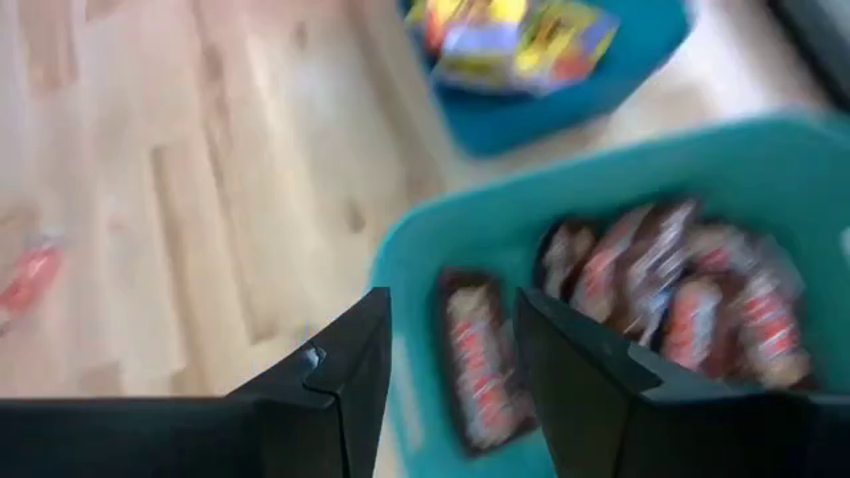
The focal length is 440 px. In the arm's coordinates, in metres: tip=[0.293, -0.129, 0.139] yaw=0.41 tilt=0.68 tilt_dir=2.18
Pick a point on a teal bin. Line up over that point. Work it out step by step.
Teal bin: pixel (638, 292)
Where the gripper would land: (480, 341)
Gap right in the image ≈ 0.070 m
Gap up in the image ≈ 0.019 m
Image right, in the arm's axes = (cos(yaw), sin(yaw)) = (cos(0.41), sin(0.41)) = (0.917, 0.399)
Image up, in the arm's axes = (-sin(yaw), cos(yaw)) = (-0.399, 0.917)
Move = gap right × image right + gap up × image up = 0.070 × (0.917, 0.399) + 0.019 × (-0.399, 0.917) = (0.057, 0.045) m
Goal = tip + move = (0.293, -0.129) + (0.057, 0.045) = (0.350, -0.084) m
Length of the move = √(0.057² + 0.045²) = 0.073 m
Lined up already (within 0.02 m)? 0.073 ≥ 0.02, so no
